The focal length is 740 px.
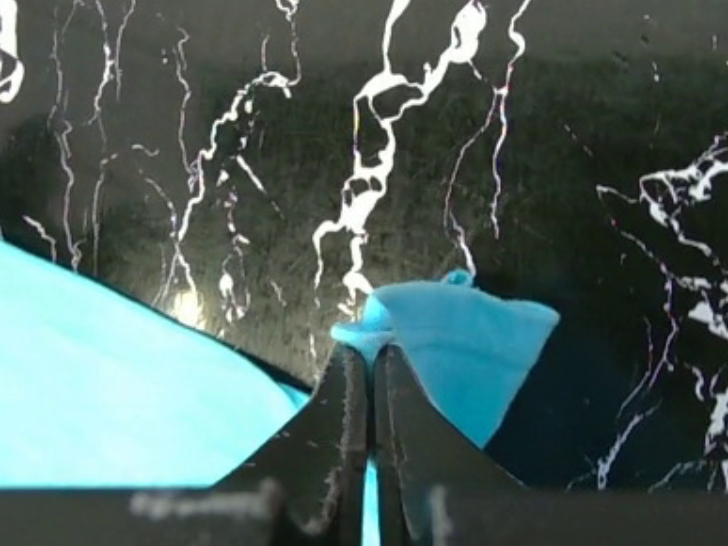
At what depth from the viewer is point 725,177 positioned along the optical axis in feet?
0.714

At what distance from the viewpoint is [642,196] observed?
0.228 meters

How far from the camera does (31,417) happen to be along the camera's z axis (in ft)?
1.094

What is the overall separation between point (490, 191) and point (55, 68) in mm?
205

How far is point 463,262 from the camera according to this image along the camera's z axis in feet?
0.827

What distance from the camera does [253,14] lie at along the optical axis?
0.283m

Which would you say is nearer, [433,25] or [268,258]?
[433,25]

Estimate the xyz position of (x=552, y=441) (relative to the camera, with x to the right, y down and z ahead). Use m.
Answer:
(0.062, 0.055, 0.242)

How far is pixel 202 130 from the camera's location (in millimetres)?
294

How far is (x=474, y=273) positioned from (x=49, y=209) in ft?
0.644

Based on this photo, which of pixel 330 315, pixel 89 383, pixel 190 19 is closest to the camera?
pixel 330 315

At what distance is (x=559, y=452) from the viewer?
241mm

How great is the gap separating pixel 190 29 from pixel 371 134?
0.092m

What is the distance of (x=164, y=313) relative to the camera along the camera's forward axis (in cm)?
30.5

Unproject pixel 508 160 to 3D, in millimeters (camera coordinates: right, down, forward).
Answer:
(48, -37, 244)

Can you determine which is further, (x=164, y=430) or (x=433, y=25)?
(x=164, y=430)

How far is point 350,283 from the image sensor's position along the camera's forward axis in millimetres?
270

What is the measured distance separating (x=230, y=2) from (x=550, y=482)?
8.39 inches

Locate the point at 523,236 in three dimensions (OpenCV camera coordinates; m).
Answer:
(0.053, -0.012, 0.243)

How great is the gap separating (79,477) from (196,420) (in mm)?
69

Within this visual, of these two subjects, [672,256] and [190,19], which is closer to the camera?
[672,256]

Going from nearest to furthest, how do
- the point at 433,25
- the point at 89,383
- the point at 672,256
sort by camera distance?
the point at 672,256
the point at 433,25
the point at 89,383

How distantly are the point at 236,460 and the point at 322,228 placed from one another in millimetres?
98
